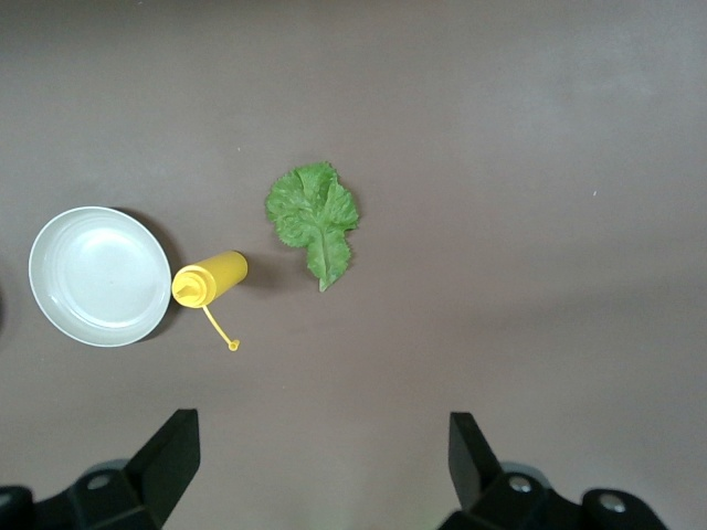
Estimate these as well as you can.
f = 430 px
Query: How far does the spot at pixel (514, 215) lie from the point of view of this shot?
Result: 573 millimetres.
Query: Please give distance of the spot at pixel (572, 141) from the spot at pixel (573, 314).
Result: 233 millimetres.
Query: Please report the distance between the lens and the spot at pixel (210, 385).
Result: 649 millimetres.
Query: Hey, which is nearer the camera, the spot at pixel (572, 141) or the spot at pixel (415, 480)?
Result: The spot at pixel (572, 141).
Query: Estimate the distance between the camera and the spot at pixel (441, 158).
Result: 565 millimetres.
